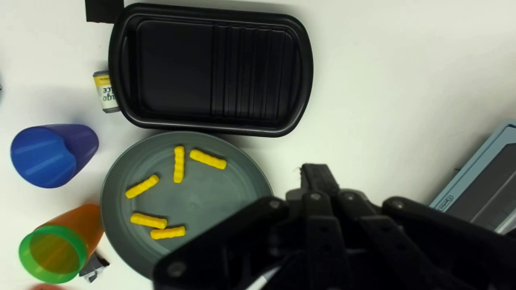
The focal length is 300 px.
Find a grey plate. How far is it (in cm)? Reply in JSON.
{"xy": [201, 201], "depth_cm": 45.6}
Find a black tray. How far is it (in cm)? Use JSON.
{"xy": [209, 72], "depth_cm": 40.5}
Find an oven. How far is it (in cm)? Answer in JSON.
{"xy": [479, 205], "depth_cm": 37.4}
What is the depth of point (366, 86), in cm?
40.9
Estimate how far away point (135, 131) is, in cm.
43.3
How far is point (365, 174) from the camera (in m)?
0.45
